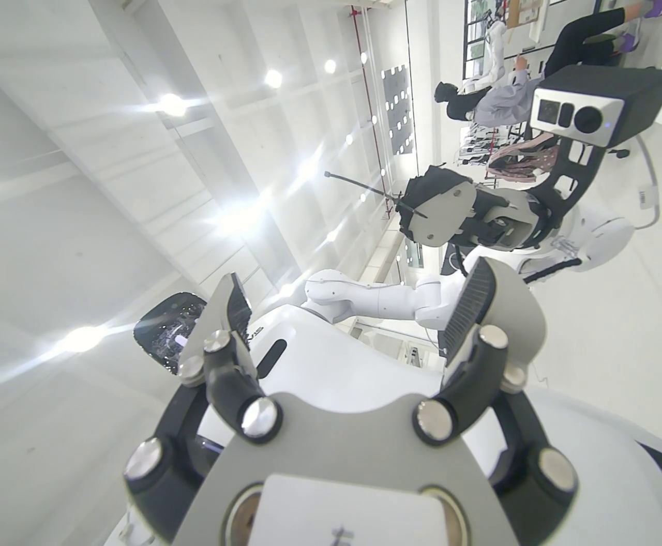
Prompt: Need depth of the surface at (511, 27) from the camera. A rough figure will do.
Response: 6 ft.

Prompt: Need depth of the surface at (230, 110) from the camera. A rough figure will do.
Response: 14 ft.

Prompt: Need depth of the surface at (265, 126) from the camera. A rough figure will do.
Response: 16 ft.

